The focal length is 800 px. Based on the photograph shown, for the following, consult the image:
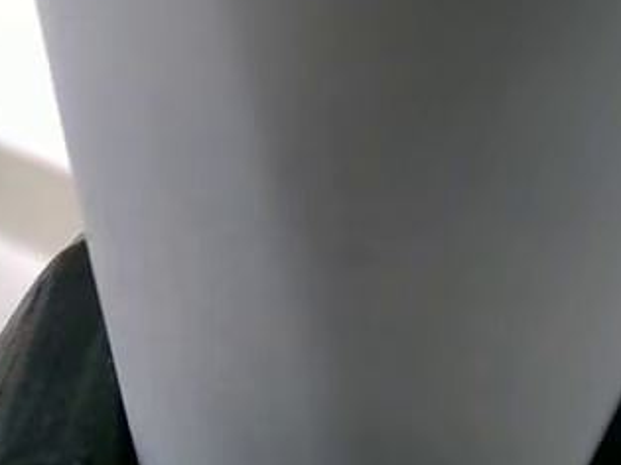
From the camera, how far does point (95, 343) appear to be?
63 mm

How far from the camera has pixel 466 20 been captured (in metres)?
0.045

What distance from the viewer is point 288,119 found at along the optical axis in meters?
0.050

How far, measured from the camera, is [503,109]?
0.049m

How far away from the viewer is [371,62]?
47 mm

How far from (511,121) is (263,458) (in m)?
0.028

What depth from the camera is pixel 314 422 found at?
0.177 ft

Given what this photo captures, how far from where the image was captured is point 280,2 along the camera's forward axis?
4.5 centimetres

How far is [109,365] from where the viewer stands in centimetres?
6.3

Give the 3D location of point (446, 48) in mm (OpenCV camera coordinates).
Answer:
(8, -11, 46)

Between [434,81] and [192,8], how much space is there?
1.5cm

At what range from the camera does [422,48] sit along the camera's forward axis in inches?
1.82

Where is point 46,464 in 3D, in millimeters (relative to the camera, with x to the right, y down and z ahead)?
(-18, 16, 57)

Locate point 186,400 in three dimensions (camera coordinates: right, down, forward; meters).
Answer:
(-0.009, 0.012, 0.057)
